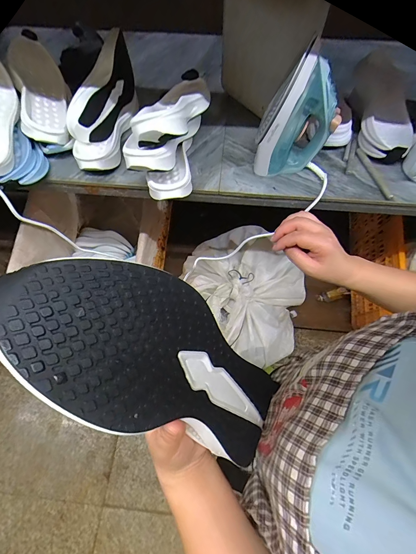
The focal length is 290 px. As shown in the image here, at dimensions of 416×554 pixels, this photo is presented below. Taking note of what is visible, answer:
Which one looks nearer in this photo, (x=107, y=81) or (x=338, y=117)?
(x=338, y=117)

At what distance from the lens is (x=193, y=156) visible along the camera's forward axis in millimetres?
670

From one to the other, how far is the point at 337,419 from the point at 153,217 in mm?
1047

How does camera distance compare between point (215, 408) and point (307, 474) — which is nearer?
point (307, 474)

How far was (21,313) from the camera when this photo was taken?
0.172 meters

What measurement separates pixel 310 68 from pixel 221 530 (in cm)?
60.5

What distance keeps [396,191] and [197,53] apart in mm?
661

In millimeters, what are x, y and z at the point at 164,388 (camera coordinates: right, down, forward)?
(-31, 80, 210)

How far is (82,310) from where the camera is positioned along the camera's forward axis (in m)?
0.187

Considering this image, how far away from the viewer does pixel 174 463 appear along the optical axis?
26.3cm

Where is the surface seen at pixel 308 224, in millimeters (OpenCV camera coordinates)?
(136, -71, 398)

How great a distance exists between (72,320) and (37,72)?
748 millimetres

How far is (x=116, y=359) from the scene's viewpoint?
0.190 metres

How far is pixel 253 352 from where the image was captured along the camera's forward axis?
3.728 ft

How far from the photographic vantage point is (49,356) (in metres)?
0.171

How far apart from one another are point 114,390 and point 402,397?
21.3 centimetres

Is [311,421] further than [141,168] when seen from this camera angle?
No

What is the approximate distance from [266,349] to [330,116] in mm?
843

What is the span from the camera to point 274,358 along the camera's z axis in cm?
117.8

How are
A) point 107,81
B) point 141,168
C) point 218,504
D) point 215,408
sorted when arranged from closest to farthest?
point 215,408
point 218,504
point 141,168
point 107,81

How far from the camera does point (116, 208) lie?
4.785 ft

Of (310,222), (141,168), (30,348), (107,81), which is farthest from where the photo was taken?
(107,81)

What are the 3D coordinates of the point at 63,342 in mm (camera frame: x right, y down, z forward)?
(-87, 40, 177)
